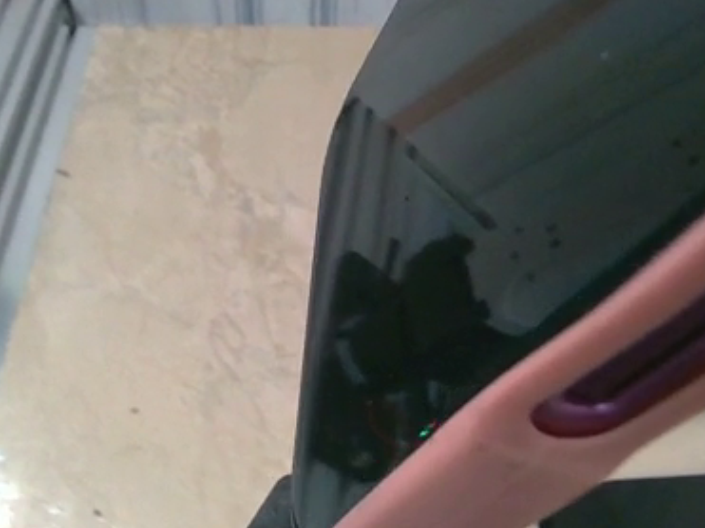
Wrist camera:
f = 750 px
1. Looking at this photo, is the spot at 287,414 or the spot at 29,71 farther from where the picture was taken? Use a full sentence.
Between the spot at 287,414 and the spot at 29,71, the greater distance from the camera belongs to the spot at 29,71.
2. I want to know how far the spot at 29,71 is from the spot at 227,323. Report lengths in cm. Use a full sentence.
As the crow flies, the spot at 29,71 to the spot at 227,323 is 31.6 centimeters.
3. Can you tell me whether the spot at 8,509 or the spot at 4,280 is closer to the camera? Use a full sentence.
Comparing how far the spot at 8,509 and the spot at 4,280 are from the camera, the nearer is the spot at 8,509.
4. Along the viewing direction, how far away is the spot at 132,428 (cm)? Use a full sentence.
The spot at 132,428 lies at roughly 42.5 centimeters from the camera.
5. Find the distance between the spot at 227,323 and the camera. Report lengths in cm. Use a full sentence.
The estimated depth of the spot at 227,323 from the camera is 47.3 centimeters.
6. Find out if the spot at 152,124 is farther than 40 centimeters from the camera
(yes/no)
Yes
7. Estimate, in the real 3D scene, the distance from the spot at 8,509 to the spot at 132,428. Report lengths in cm. Use a full sentence.
distance from the spot at 8,509 to the spot at 132,428 is roughly 7.5 centimeters
